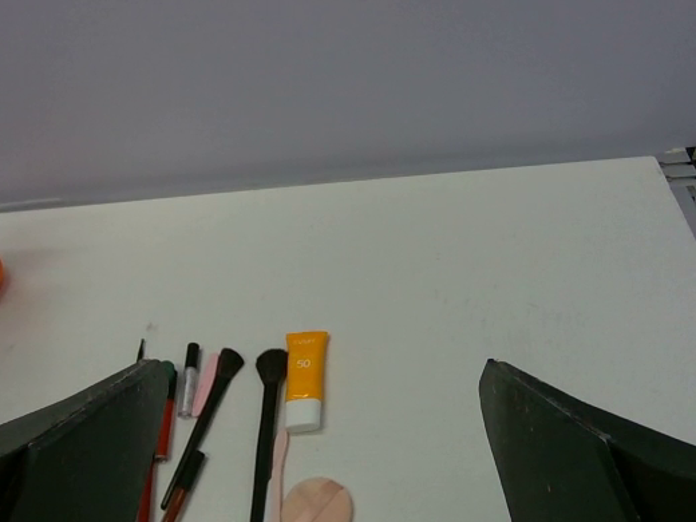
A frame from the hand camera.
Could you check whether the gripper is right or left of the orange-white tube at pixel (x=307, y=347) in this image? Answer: right
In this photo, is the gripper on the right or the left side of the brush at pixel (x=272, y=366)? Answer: right
